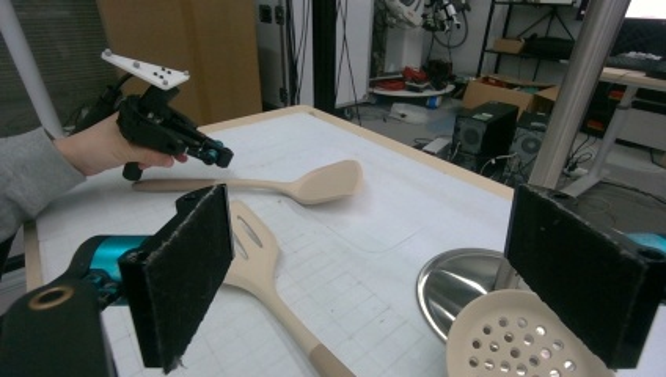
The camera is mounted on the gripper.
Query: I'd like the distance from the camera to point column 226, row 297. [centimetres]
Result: 31.8 centimetres
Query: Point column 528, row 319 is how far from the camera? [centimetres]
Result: 24.1 centimetres
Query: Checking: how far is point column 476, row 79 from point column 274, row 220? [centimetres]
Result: 265.6 centimetres
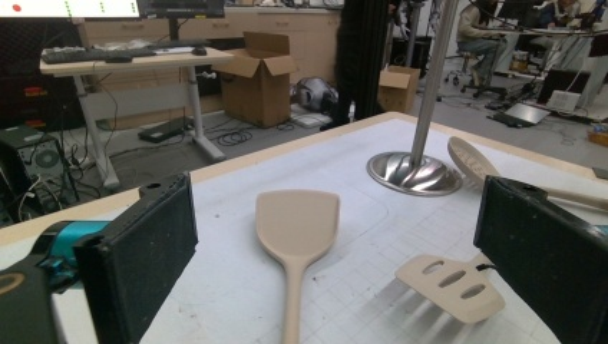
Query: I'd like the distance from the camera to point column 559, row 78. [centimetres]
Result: 283.3 centimetres
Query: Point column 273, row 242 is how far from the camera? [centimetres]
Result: 33.4 centimetres
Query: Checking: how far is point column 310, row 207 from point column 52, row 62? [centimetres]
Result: 145.3 centimetres
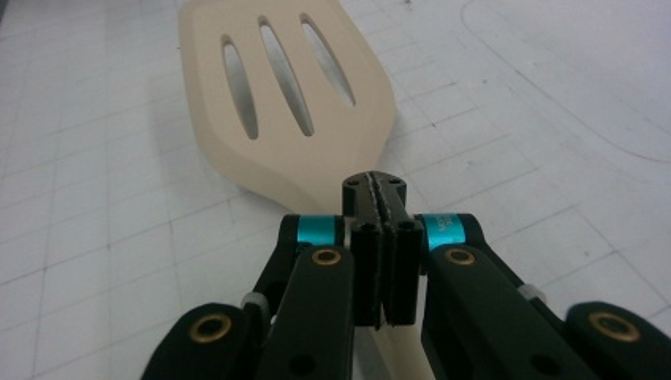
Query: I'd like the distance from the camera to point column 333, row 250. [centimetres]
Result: 6.7 centimetres
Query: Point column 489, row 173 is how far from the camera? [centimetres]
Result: 13.8 centimetres
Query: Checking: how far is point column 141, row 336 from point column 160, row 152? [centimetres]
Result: 8.2 centimetres
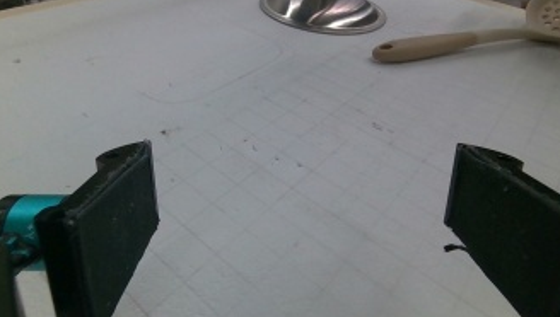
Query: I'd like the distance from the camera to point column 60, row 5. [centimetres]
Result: 37.1 centimetres
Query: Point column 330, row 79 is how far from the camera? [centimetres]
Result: 31.0 centimetres
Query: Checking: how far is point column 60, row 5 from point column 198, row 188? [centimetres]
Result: 30.5 centimetres
